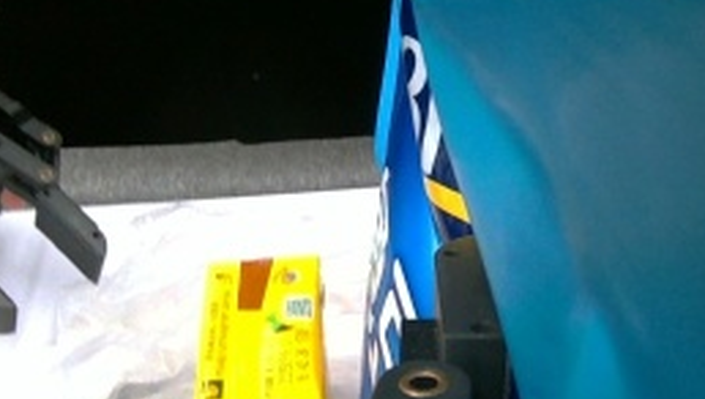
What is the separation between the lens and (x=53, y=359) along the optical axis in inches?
10.42

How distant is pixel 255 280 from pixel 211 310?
18 mm

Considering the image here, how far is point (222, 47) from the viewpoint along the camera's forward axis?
1.324 meters

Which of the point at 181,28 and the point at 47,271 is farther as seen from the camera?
the point at 181,28

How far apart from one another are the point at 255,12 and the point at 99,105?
1.466 ft

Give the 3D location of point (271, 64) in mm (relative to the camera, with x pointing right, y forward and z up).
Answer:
(-168, 1342, 289)

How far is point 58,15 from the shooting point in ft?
4.271

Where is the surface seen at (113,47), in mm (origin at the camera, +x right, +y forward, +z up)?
(-492, 1345, 313)

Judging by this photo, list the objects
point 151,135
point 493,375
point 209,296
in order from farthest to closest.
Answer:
point 151,135
point 209,296
point 493,375

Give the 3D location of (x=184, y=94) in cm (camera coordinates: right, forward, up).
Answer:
(-36.9, 141.3, 23.2)

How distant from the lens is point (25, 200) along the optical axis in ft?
0.946

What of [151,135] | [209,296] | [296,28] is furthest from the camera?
[151,135]

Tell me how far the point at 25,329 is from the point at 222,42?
106.0cm

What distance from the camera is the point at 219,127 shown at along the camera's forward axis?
57.97 inches

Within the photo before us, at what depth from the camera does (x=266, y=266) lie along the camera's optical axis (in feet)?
0.722

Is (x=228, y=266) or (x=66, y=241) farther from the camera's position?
(x=66, y=241)

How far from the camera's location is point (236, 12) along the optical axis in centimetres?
126.6

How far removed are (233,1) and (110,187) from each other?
526 mm

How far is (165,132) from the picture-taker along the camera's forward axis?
1.496 m

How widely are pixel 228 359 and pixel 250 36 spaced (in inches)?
46.68

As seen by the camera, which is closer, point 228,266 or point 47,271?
point 228,266

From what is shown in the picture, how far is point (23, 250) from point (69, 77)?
1.141m

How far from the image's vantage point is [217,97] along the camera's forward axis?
1414mm
